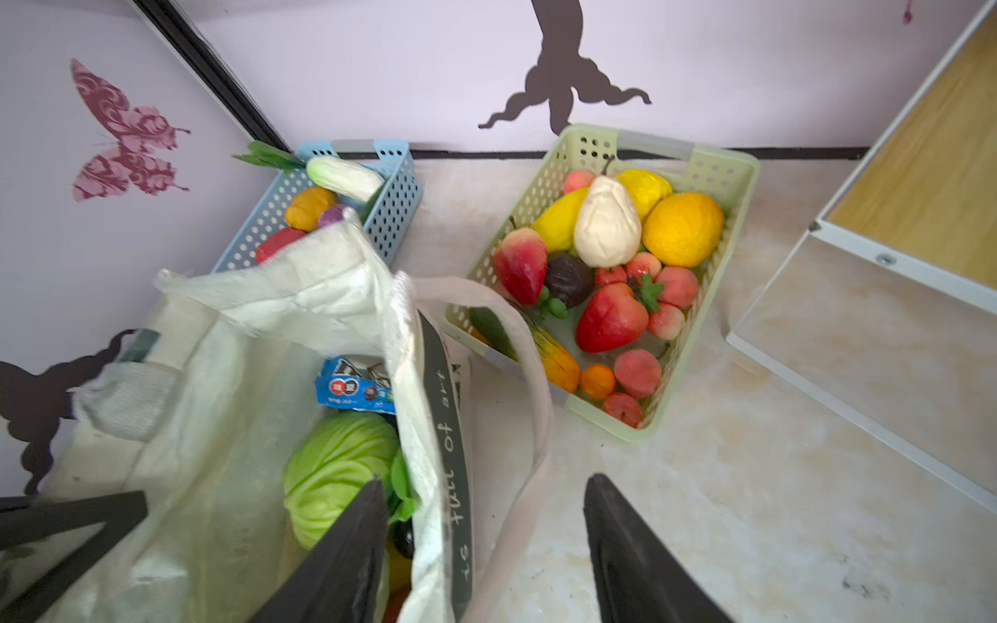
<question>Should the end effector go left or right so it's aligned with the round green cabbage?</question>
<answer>left</answer>
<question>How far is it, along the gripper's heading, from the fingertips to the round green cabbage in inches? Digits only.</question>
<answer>5.1</answer>
